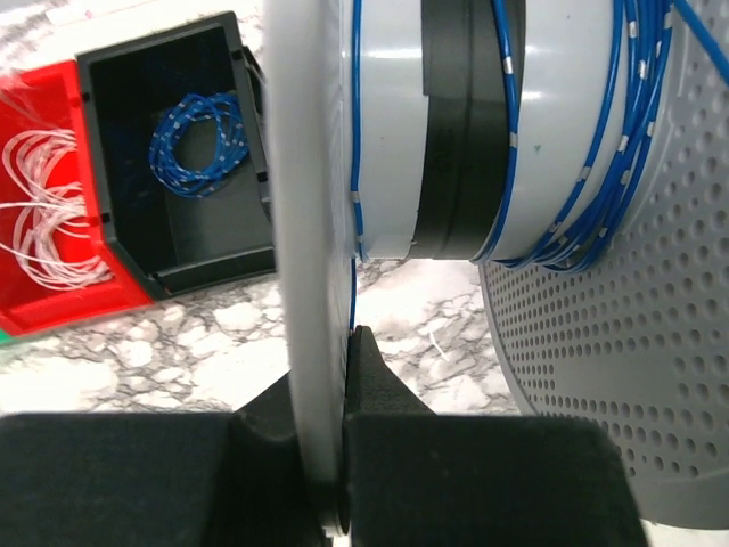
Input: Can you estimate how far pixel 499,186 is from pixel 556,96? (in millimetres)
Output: 19 millimetres.
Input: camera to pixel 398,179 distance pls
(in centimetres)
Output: 9.0 centimetres.
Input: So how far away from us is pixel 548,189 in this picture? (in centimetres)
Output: 9.0 centimetres.
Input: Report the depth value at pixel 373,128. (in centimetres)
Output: 8.5 centimetres.
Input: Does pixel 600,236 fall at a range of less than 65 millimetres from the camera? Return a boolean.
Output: False
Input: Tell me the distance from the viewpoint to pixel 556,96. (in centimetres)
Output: 8.4 centimetres.
